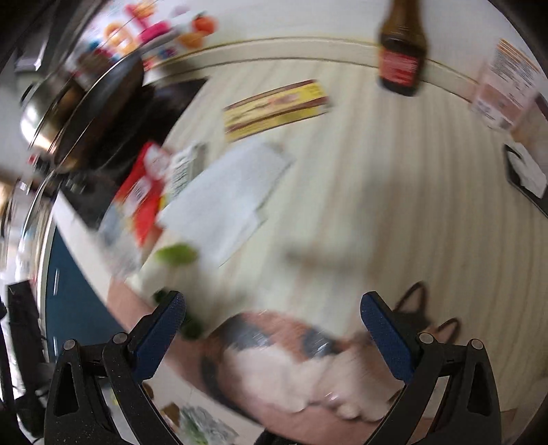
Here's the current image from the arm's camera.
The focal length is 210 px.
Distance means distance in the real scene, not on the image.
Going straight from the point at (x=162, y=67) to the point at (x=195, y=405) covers 1.561 meters.
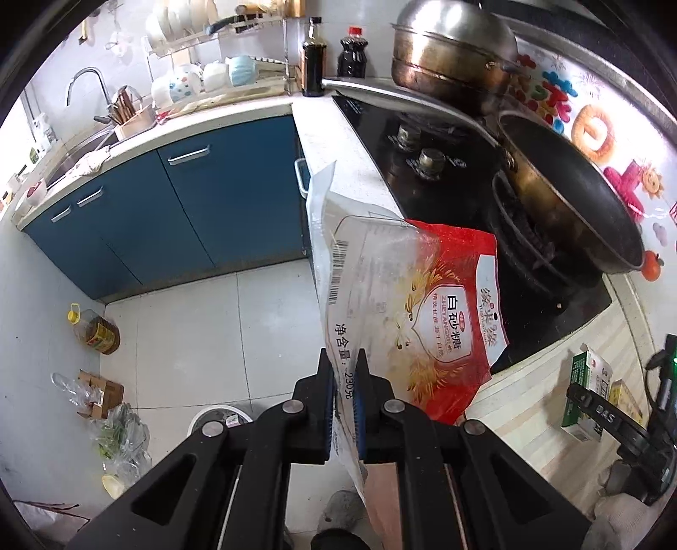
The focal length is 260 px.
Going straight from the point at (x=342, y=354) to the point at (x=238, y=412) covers 0.693 meters.
